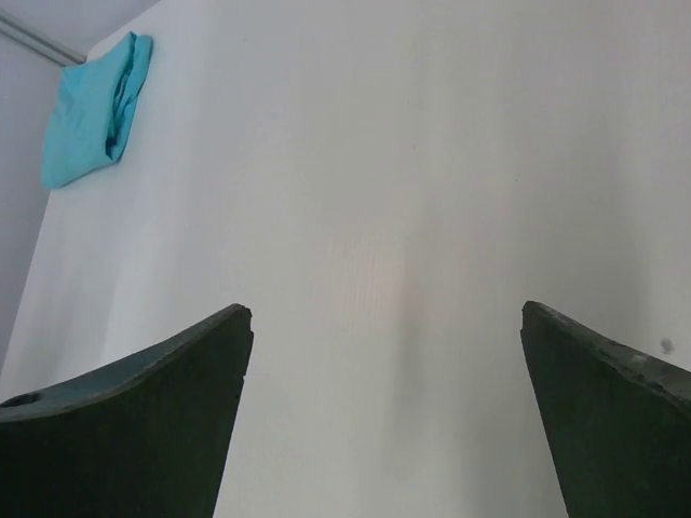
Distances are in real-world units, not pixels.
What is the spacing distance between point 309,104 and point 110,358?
363mm

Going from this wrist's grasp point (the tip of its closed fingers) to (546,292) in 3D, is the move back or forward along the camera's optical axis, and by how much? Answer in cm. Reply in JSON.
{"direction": "forward", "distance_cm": 12.1}

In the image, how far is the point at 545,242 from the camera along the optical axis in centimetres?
27.9

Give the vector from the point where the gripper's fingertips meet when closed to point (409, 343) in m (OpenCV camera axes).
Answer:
(0.032, 0.041, 0.170)

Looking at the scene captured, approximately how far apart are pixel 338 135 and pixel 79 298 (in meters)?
0.435

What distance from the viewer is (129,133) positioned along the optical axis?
2.223 ft

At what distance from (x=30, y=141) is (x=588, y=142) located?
924 mm

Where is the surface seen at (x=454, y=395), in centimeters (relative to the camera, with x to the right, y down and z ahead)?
(6.9, 8.7, 29.0)

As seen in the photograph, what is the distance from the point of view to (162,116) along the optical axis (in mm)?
633

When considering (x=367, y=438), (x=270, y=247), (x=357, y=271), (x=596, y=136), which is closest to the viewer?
(x=596, y=136)

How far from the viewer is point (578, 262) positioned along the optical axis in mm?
263

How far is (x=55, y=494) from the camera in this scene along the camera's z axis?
0.221ft

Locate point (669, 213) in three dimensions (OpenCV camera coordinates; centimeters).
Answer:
(17.9, -2.5, 24.0)

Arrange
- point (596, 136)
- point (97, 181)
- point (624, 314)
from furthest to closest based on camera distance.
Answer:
point (97, 181) → point (596, 136) → point (624, 314)

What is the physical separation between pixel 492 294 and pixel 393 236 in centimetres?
9.2

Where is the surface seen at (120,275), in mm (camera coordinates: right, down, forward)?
(-271, 20, 587)

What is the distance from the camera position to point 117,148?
67.3 cm

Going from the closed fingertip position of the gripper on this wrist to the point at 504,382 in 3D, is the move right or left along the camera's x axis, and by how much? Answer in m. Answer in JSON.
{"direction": "right", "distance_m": 0.083}

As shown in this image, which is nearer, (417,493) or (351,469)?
(417,493)

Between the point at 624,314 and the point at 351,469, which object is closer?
the point at 624,314

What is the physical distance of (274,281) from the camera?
0.418 metres

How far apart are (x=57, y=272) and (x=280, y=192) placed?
0.440m

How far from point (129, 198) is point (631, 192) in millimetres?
581

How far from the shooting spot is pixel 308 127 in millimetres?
445

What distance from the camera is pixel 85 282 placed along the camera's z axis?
637mm

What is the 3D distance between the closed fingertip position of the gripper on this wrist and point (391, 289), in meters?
0.192

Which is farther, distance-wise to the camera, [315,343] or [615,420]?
[315,343]
